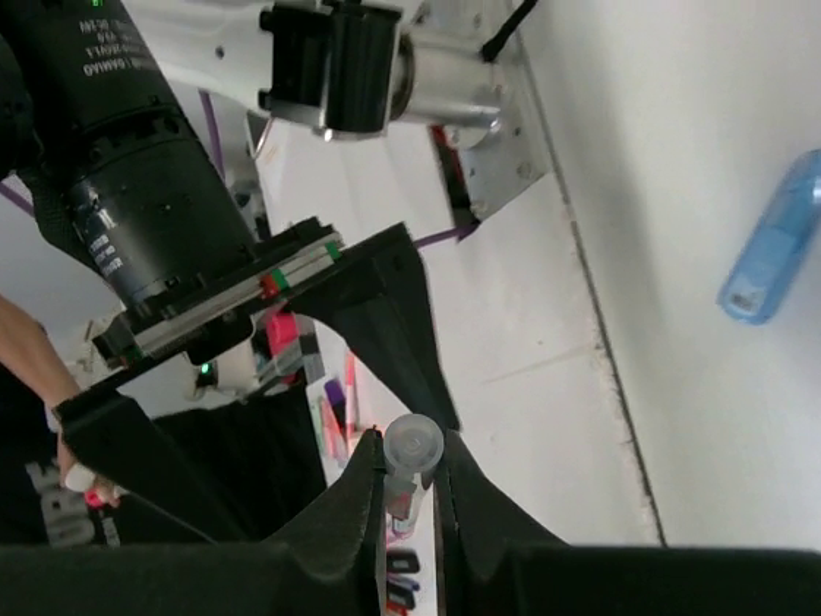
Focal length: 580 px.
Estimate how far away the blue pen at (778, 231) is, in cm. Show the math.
Real size ≈ 2.5 cm
Edge pixels: (758, 221), (808, 248)
Apparent size = √((808 − 758)² + (248 − 221)²) = 57 px
Distance from the camera = focal length × real size ÷ apparent size = 580 × 2.5 ÷ 57 = 25.4 cm
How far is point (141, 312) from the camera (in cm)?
18.3
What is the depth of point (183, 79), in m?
0.376
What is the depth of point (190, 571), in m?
0.033
